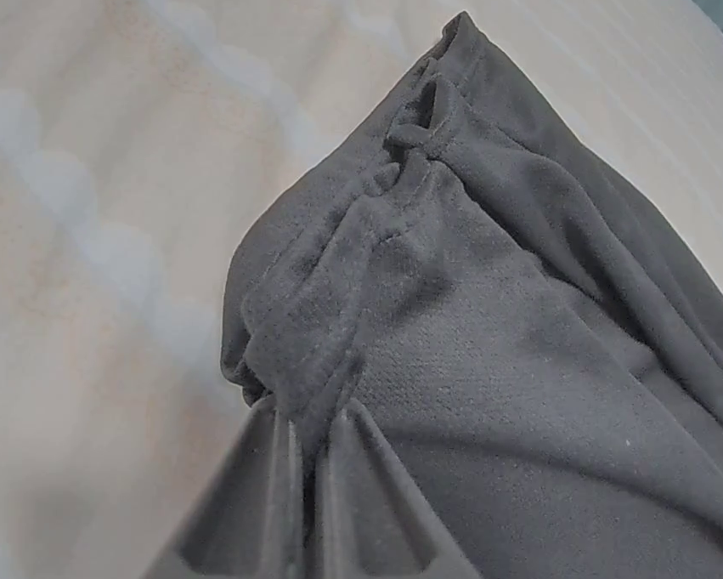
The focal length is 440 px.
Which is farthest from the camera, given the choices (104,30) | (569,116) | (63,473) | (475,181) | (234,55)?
(569,116)

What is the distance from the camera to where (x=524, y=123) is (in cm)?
19.0

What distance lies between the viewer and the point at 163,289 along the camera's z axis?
0.352 feet

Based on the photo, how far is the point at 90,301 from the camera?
0.319 feet

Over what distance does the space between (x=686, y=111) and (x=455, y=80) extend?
0.34m

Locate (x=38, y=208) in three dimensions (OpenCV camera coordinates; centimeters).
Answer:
(-8.4, -1.7, 9.5)

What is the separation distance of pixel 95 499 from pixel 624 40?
0.50 meters

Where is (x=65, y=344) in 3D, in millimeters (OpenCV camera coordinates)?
(-68, 16, 92)

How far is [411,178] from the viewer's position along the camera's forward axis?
0.494 feet

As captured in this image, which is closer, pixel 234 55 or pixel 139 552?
pixel 139 552

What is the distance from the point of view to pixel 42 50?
10.3 centimetres

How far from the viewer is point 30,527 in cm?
8.0

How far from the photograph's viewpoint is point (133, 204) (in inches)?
4.28

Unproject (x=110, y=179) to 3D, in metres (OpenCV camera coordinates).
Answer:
(-0.069, -0.028, 0.107)

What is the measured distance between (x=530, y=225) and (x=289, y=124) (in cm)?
10.4

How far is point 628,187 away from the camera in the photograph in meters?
0.22

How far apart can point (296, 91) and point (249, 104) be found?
2.1 cm

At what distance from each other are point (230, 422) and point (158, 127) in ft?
0.28

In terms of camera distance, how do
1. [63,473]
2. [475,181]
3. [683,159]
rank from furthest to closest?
[683,159] → [475,181] → [63,473]

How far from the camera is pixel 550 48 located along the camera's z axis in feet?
0.85

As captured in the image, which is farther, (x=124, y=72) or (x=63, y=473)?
(x=124, y=72)

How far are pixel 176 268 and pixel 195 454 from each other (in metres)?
0.05

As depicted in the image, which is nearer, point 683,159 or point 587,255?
point 587,255
